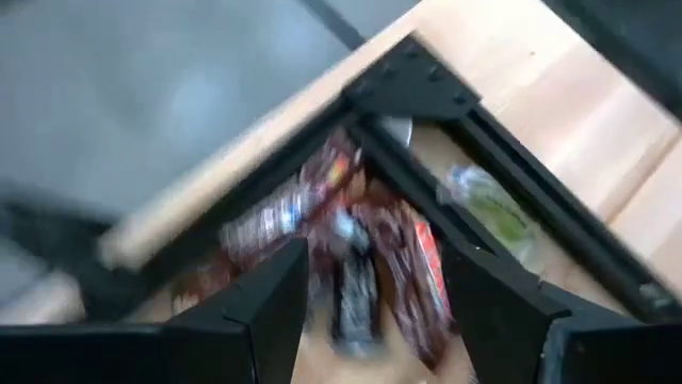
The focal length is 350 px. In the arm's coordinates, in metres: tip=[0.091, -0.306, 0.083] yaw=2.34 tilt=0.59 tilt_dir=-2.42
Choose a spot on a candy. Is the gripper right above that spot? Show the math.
Candy: pixel (357, 240)
Going straight down, the gripper lands at: (362, 259)
Gap right in the image ≈ -0.004 m
Gap up in the image ≈ 0.009 m
Image right, in the arm's axes = (cos(yaw), sin(yaw)) = (cos(2.34), sin(2.34)) = (-0.696, 0.718)
Image up, in the arm's axes = (-sin(yaw), cos(yaw)) = (-0.718, -0.696)
Move = gap right * image right + gap up * image up = -0.004 * (-0.696, 0.718) + 0.009 * (-0.718, -0.696) = (-0.004, -0.009) m
New position = tip + move = (0.091, -0.306) + (-0.004, -0.009) = (0.087, -0.315) m
Distance to move = sqrt((-0.004)^2 + (-0.009)^2) = 0.010 m
Lined up (within 0.02 m)? 0.010 < 0.02, so yes
